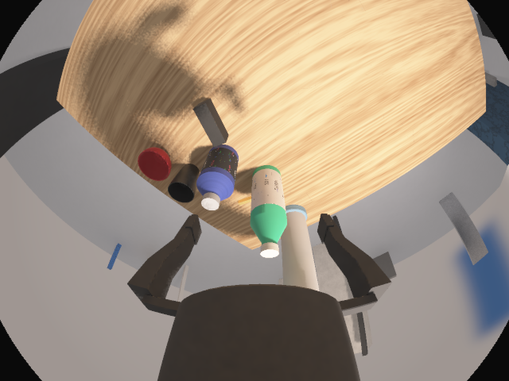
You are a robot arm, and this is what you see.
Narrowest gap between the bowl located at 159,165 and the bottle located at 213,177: 8.0 cm
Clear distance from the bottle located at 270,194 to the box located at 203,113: 10.2 cm
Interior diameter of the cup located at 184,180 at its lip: 5.9 cm
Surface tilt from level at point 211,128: 0 deg
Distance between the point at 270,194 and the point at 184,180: 17.8 cm
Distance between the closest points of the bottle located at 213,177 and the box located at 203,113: 1.3 cm
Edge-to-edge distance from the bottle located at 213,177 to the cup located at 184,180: 2.8 cm
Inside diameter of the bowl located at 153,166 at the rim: 8.0 cm
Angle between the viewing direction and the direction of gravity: 43 deg
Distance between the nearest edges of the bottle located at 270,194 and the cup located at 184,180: 12.1 cm
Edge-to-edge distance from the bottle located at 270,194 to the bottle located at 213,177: 4.3 cm
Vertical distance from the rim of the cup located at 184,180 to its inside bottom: 7.6 cm
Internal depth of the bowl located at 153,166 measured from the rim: 4.0 cm
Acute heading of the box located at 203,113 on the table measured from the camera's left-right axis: 70 deg
